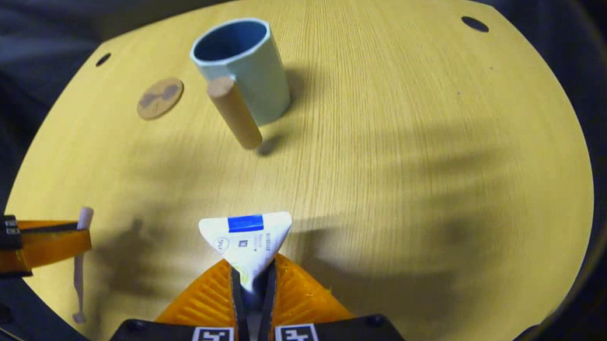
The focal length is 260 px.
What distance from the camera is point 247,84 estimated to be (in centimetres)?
19.9

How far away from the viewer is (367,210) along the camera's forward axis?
0.673ft

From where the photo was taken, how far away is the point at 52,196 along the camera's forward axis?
27.0 cm

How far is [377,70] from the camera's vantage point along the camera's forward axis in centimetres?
27.4

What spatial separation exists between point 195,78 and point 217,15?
23.4 centimetres

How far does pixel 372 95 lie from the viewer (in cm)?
25.8

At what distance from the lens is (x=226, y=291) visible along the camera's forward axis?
10.0 cm

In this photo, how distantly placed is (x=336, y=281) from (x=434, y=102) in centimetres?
22.3

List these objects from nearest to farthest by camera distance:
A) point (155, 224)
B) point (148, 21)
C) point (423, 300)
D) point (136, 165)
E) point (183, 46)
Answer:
point (423, 300) → point (155, 224) → point (136, 165) → point (183, 46) → point (148, 21)

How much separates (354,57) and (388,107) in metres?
0.101

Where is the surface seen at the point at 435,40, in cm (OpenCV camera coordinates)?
(20.8, -20.4, 28.4)

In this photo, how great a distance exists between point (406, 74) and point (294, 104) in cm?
14.5

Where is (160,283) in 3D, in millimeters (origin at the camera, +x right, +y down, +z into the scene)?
(-131, 130, 191)

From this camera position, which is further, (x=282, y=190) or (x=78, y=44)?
(x=78, y=44)

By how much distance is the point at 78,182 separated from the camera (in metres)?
0.267

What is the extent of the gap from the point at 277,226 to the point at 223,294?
0.051 meters

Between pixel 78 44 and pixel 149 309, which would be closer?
pixel 149 309

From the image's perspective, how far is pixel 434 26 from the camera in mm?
300

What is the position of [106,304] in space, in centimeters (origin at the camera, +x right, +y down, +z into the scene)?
(-21.1, 18.5, 17.9)

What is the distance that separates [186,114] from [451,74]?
34.6 centimetres

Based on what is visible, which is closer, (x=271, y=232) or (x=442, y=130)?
(x=271, y=232)

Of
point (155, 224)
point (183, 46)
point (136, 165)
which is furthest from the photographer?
point (183, 46)

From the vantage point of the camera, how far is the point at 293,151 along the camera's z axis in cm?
24.0
